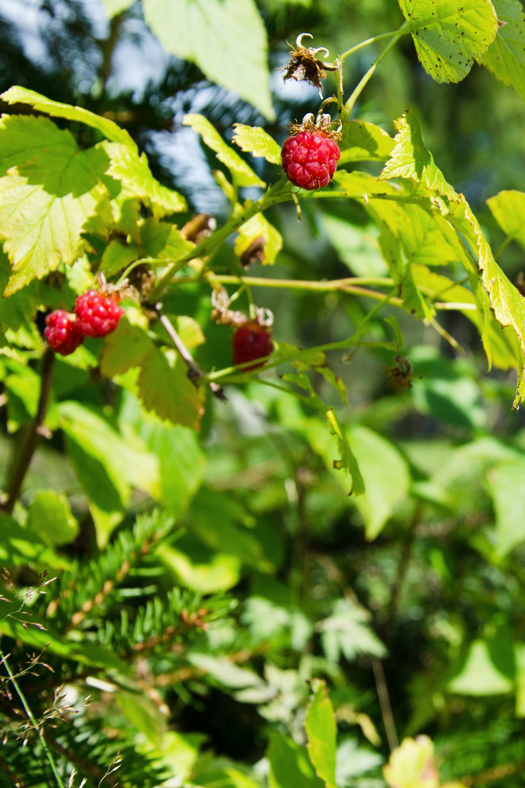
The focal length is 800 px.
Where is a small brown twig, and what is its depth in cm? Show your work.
Position in the image: (188, 356)
Edges: (155, 304), (221, 401)
Size in pixels = √((221 - 155)² + (401 - 304)²) = 117 px
True size ≈ 3.6 cm
Distance = focal length · true size / size in pixels = 800 · 3.6 / 117 = 24.6 cm
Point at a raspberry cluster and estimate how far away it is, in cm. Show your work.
Position in the image: (82, 321)
Edges: (47, 340), (116, 303)
Size in pixels = √((116 - 47)² + (340 - 303)²) = 78 px
True size ≈ 2.2 cm
Distance = focal length · true size / size in pixels = 800 · 2.2 / 78 = 22.6 cm
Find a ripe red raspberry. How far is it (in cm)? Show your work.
Position in the image: (310, 159)
Edges: (297, 185), (322, 131)
Size in pixels = √((322 - 297)² + (185 - 131)²) = 60 px
True size ≈ 1.5 cm
Distance = focal length · true size / size in pixels = 800 · 1.5 / 60 = 20.0 cm
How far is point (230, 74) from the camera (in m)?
0.317
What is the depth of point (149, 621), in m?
0.297
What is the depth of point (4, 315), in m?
0.219
